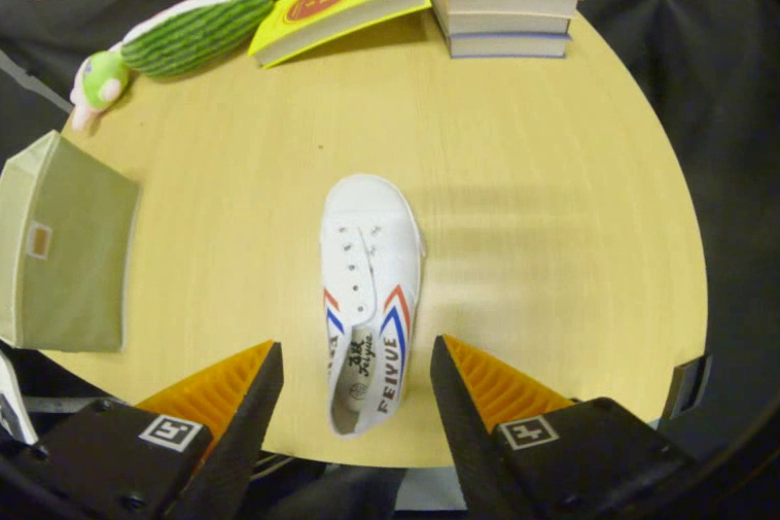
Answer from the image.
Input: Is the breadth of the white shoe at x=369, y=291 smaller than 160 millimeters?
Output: Yep.
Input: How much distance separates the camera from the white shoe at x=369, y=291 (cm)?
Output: 24.7 centimeters.
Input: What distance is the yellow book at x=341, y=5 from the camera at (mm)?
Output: 334 millimeters.
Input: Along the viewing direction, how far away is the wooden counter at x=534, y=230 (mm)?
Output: 283 millimeters.
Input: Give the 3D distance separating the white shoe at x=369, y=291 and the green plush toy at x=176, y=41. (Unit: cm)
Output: 49.5 centimeters.
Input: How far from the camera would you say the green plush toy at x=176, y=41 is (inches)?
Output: 15.2 inches.
